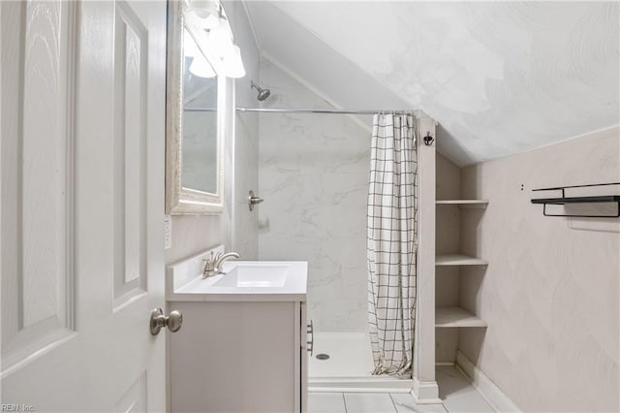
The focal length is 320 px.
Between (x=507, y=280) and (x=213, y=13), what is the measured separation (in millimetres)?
2056

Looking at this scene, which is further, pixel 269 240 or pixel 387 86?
pixel 269 240

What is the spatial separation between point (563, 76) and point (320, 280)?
220 cm

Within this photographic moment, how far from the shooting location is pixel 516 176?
1.81 m

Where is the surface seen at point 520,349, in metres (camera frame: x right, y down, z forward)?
(1.13, 0.77, 1.74)

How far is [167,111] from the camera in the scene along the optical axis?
1165mm

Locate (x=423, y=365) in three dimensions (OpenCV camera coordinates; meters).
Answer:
(0.71, 0.99, 2.02)

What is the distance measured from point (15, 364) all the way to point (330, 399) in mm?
2017

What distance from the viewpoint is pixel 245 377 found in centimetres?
107

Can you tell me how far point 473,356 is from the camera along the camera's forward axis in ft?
7.50

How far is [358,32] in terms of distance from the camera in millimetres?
1710

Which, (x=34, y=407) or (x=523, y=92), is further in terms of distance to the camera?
(x=523, y=92)

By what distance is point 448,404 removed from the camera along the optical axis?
198 centimetres

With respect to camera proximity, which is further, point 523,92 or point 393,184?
point 393,184

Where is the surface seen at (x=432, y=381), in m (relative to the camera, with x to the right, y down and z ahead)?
(0.76, 1.09, 2.02)

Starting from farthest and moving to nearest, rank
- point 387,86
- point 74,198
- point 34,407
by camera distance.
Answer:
point 387,86 → point 74,198 → point 34,407

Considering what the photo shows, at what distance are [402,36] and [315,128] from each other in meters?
1.41

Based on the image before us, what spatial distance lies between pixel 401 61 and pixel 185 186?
1230mm

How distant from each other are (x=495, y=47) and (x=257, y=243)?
2.20 meters

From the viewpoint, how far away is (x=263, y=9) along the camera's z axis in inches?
90.5

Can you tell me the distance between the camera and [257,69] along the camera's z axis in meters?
2.84

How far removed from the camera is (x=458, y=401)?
6.60 feet

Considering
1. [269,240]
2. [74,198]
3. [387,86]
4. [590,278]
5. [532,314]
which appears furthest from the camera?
[269,240]
